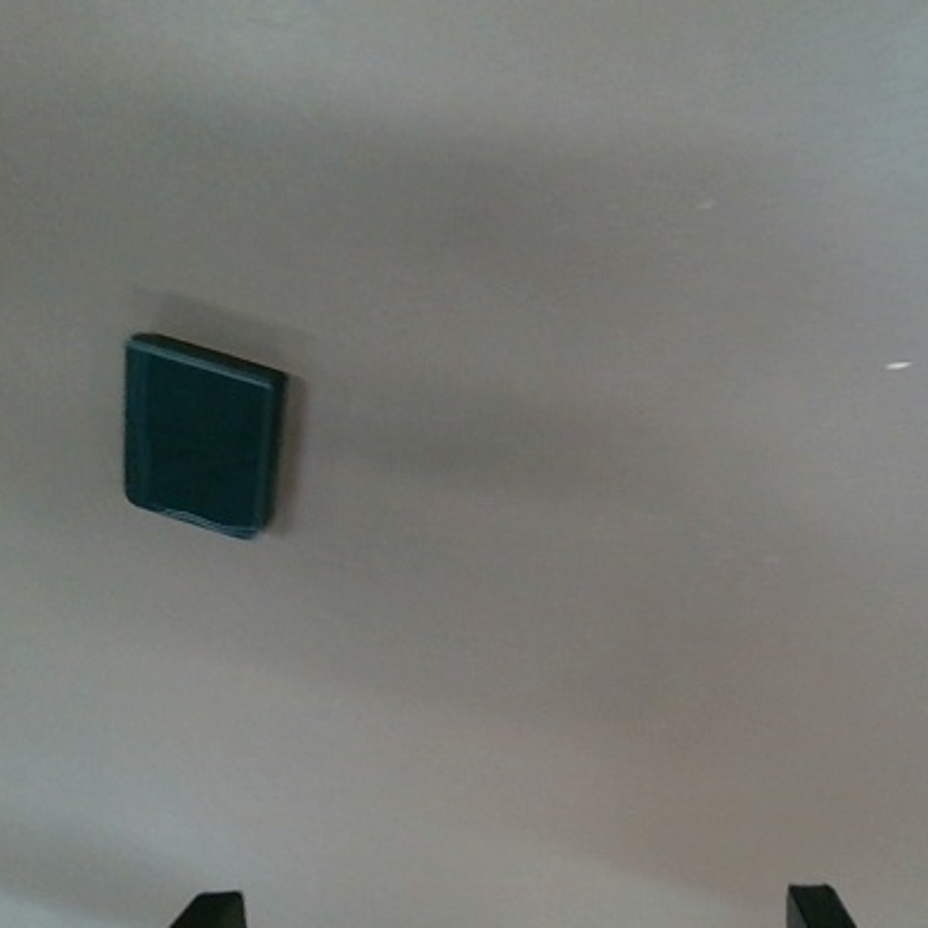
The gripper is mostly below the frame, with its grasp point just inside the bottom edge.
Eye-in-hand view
Along the direction of approach, how far does the phone located at (202, 432) lie ahead of the tips?
A: 549mm
B: 271mm
Answer: B: 271mm
left or right to line up w/ the phone located at (202, 432)?
A: right
B: left
Answer: B: left
